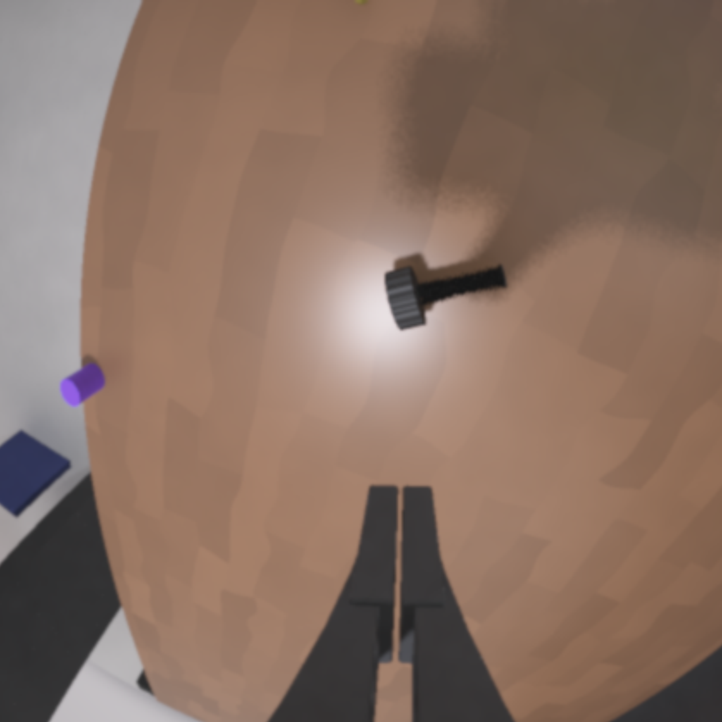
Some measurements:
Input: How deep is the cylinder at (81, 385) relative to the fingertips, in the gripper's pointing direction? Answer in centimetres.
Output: 13.1 cm.
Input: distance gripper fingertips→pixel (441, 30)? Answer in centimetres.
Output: 20.8 cm.
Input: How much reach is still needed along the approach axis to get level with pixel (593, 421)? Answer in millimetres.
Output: 123 mm.
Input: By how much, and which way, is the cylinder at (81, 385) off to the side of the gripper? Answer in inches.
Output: Left by 8.6 in.
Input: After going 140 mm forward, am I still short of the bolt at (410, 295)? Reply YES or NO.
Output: NO.
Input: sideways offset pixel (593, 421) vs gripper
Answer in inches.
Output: Right by 4.3 in.
